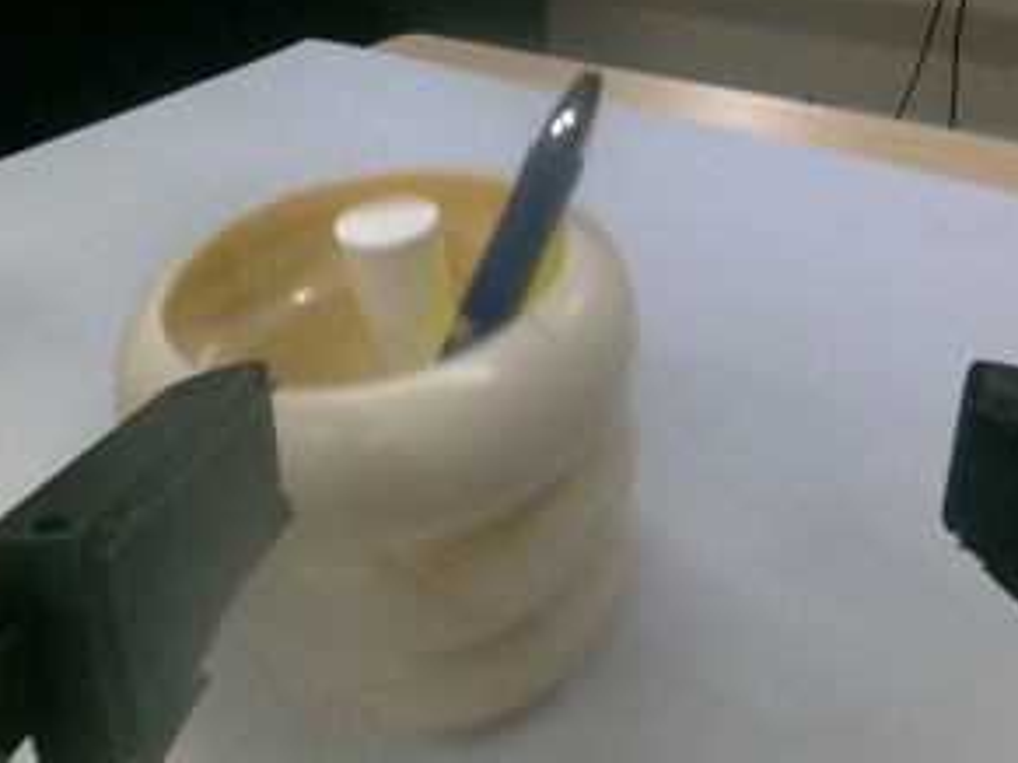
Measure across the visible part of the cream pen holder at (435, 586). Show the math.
Actual span ≈ 12.5 cm
Edge pixels: (290, 193), (562, 674)
Apparent span = √((562 - 290)² + (674 - 193)²) = 553 px
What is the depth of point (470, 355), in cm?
12.3
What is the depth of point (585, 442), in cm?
13.6
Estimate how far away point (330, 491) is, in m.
0.11
